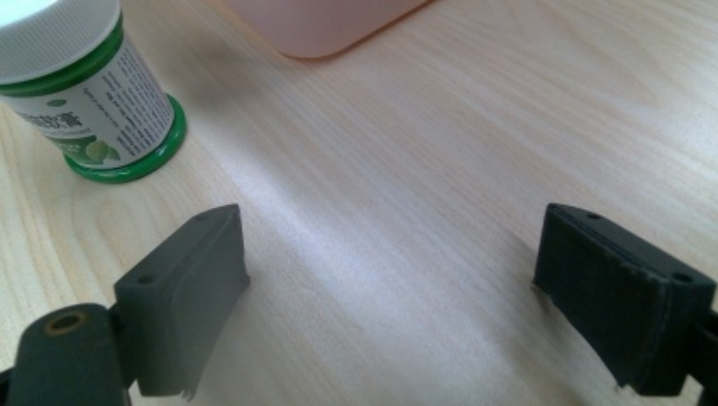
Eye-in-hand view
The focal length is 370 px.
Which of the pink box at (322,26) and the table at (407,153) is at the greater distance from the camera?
The pink box is further away.
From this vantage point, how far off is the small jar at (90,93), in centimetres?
It's 9 cm away.
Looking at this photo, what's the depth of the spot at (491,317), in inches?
I'd say 4 in.
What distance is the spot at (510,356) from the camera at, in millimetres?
Looks like 92 mm.
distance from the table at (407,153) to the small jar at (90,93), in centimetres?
My estimate is 9 cm.
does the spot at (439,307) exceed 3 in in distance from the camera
Yep
